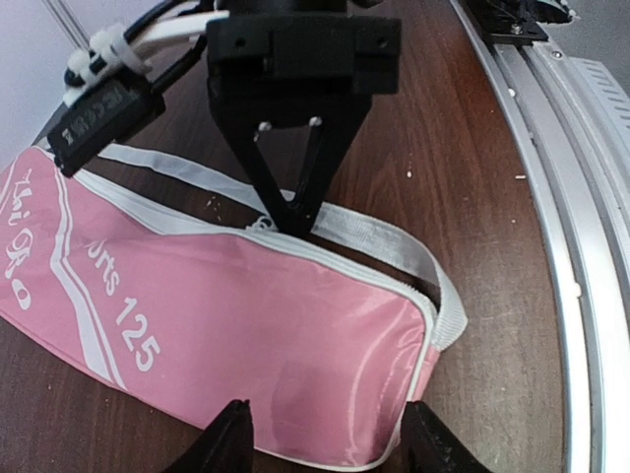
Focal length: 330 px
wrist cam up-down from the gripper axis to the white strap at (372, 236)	2.1 cm up
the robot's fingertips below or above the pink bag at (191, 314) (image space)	below
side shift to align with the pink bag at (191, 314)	7.1 cm to the left
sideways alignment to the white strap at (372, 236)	2.4 cm to the right
